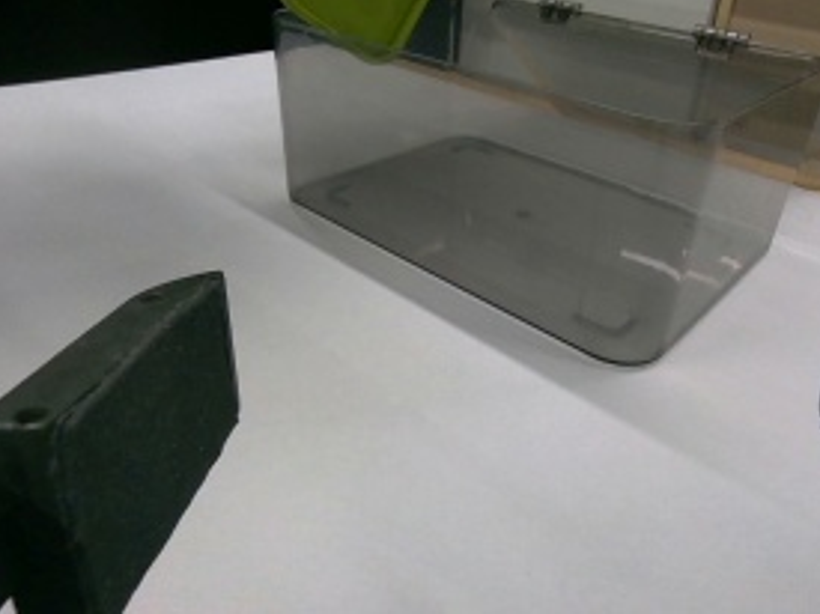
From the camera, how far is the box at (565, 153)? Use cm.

The depth is 22.9 cm.

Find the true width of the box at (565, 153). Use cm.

Probably around 24.5 cm.

